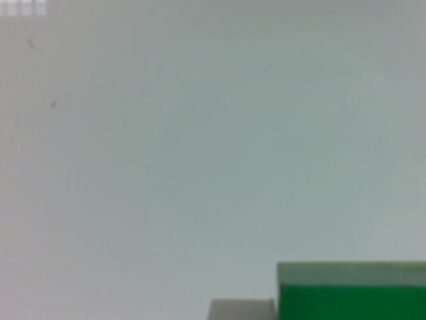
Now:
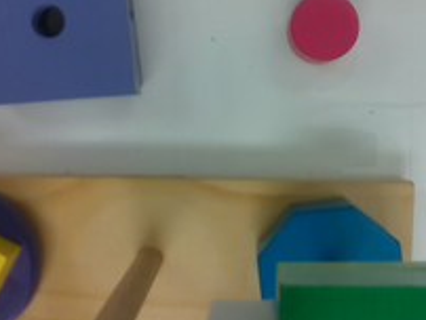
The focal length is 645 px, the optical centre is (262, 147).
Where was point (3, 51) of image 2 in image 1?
out of view
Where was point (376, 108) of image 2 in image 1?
out of view
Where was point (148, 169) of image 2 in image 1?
out of view
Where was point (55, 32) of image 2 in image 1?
out of view
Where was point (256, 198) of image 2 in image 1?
out of view
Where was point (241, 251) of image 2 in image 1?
out of view
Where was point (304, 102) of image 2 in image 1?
out of view
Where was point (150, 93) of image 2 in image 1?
out of view
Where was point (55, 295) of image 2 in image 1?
out of view
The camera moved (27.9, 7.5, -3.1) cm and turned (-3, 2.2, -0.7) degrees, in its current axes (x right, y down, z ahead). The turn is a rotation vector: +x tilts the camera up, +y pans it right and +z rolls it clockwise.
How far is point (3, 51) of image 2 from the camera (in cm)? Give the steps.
Match in image 1: out of view, so can't triangulate
Estimated depth ≈ 32.4 cm
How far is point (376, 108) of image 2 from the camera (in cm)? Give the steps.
Match in image 1: out of view, so can't triangulate
Estimated depth ≈ 35.5 cm
